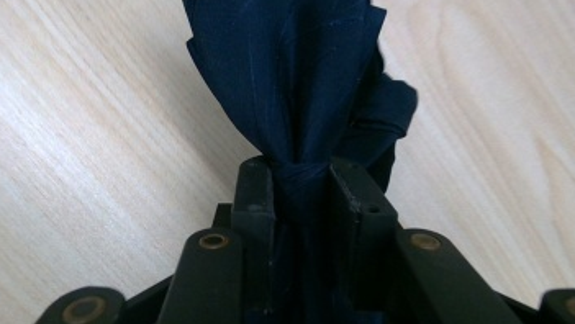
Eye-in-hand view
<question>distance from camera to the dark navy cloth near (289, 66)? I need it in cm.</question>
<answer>9.4</answer>
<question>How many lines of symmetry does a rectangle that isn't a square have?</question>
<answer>A rectangle that isn't a square has two lines of symmetry.</answer>
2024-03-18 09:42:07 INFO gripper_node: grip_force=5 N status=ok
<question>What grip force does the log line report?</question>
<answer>5 N</answer>
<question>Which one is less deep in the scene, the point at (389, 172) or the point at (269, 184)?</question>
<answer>point at (269, 184)</answer>
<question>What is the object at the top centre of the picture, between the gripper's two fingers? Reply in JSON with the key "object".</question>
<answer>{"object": "dark navy cloth"}</answer>
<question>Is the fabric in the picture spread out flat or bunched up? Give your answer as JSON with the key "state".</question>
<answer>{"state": "bunched up"}</answer>
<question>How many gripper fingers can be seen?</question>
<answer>Two fingers</answer>
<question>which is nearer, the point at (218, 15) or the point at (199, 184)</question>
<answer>point at (218, 15)</answer>
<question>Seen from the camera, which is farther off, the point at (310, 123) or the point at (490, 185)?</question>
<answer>point at (490, 185)</answer>
